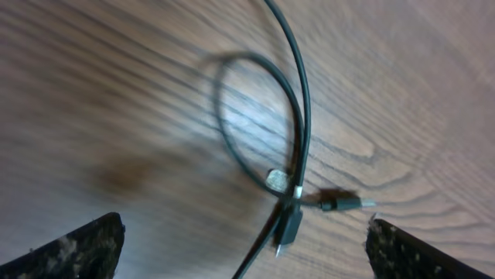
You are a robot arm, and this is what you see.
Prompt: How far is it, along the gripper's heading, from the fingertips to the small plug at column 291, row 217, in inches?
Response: 1.4

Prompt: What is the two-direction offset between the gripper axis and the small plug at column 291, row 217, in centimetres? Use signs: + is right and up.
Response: [2.5, -2.9]

